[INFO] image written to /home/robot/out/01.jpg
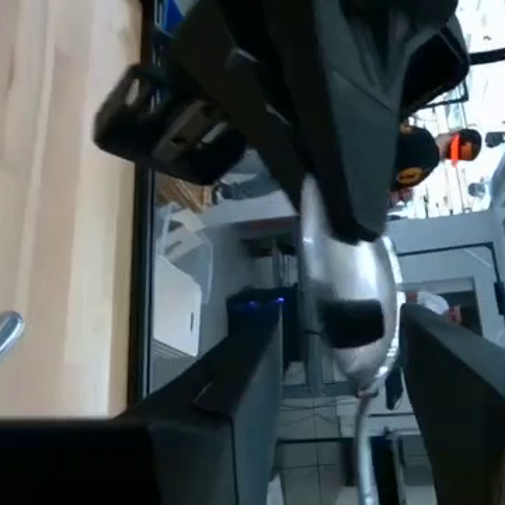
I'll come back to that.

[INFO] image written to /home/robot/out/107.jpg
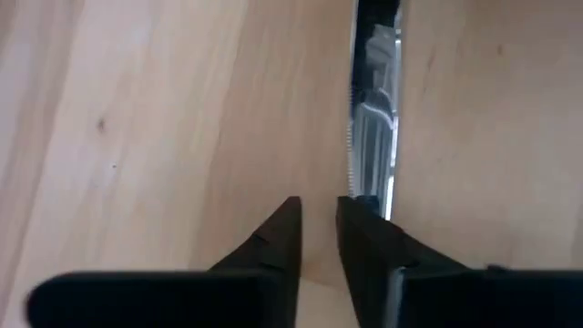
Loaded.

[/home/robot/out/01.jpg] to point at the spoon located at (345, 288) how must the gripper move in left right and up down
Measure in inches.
Just 0.1 inches to the right and 0.4 inches up.
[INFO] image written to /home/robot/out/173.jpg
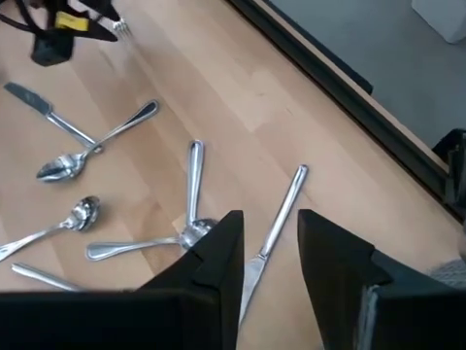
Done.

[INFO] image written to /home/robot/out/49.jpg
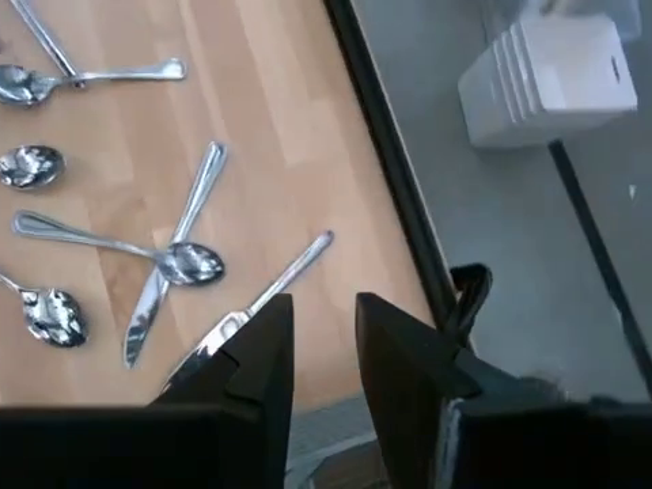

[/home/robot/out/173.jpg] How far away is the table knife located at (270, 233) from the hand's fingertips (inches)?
About 9.5 inches.
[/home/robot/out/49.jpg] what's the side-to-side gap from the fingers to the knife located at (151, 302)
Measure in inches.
That's 4.9 inches to the left.
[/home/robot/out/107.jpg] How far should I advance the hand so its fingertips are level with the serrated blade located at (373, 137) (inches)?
0.7 inches from the fingertips.
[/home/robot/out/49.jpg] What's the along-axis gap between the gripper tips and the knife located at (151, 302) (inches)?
Close to 9.5 inches.
